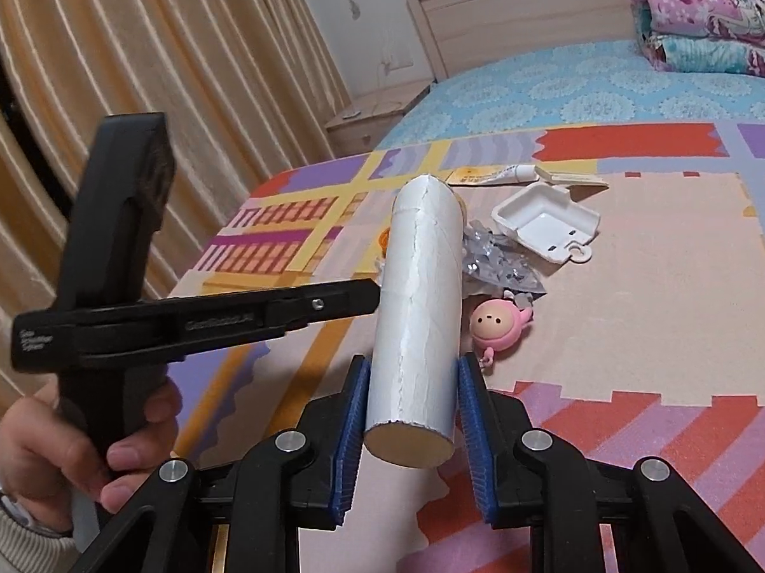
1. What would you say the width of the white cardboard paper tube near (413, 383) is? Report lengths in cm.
2.5 cm
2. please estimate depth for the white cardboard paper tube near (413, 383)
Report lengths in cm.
10.2 cm
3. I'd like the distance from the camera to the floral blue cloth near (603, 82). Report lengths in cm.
89.5 cm
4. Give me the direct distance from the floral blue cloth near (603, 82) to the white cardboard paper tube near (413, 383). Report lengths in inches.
43.2 in
